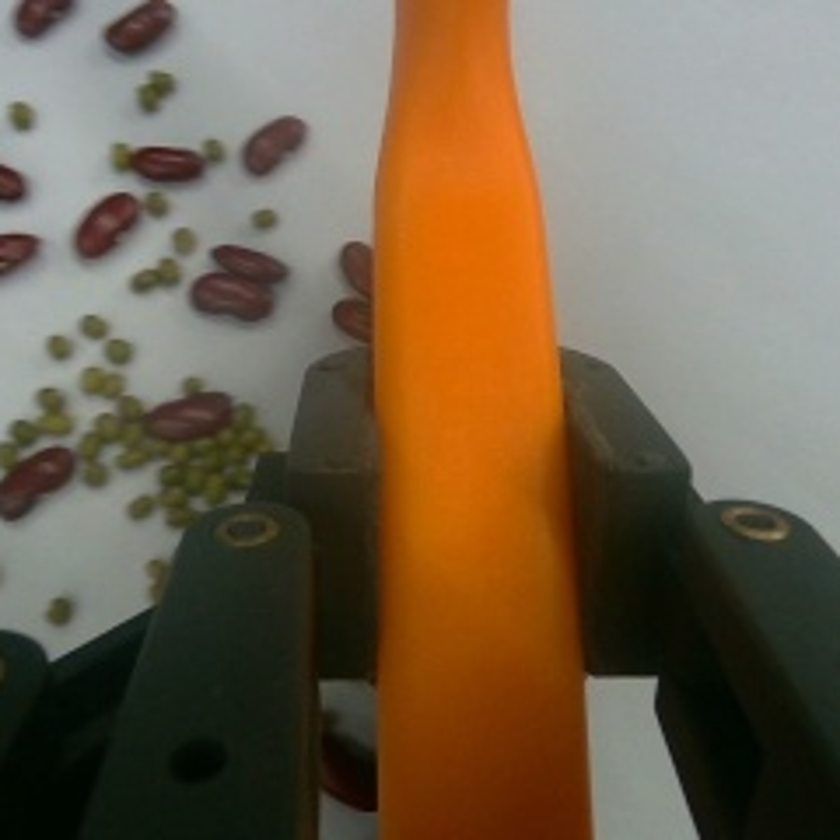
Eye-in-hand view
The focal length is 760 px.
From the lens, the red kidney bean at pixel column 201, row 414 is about 14.4 centimetres away.
